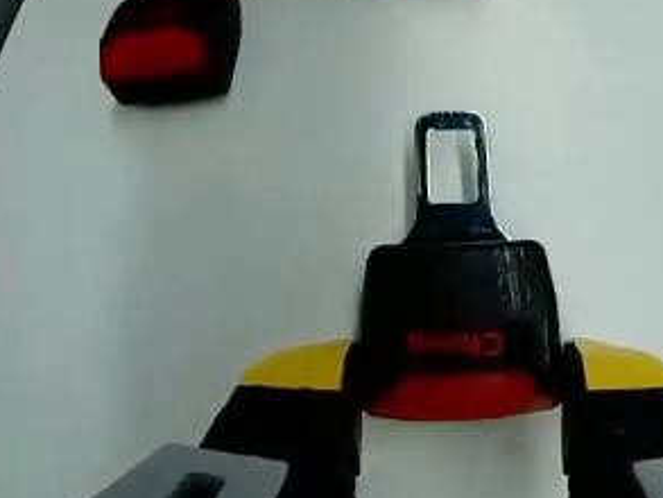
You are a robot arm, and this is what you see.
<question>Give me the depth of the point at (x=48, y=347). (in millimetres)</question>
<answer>159mm</answer>
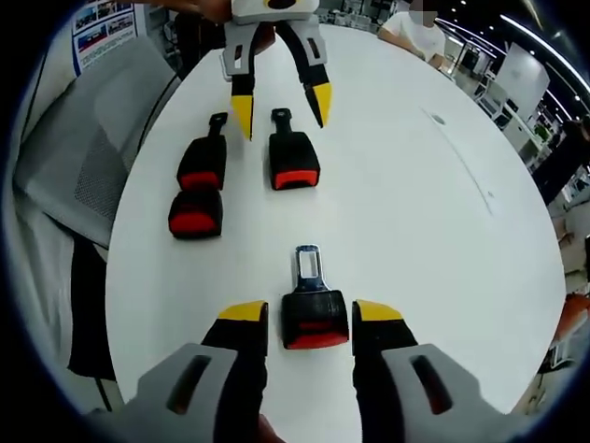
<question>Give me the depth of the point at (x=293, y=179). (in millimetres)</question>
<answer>196mm</answer>
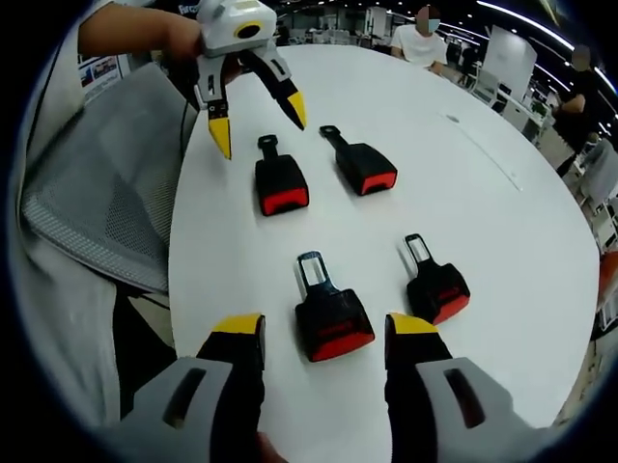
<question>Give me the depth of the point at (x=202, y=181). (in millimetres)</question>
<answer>240mm</answer>
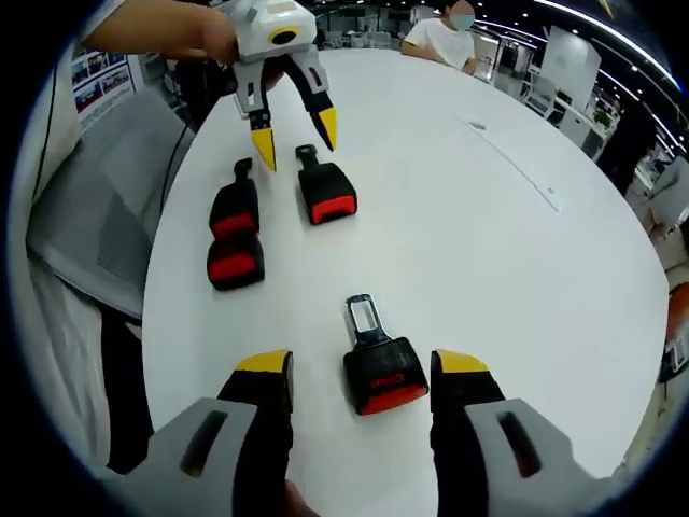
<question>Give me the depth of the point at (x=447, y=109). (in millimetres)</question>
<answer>453mm</answer>
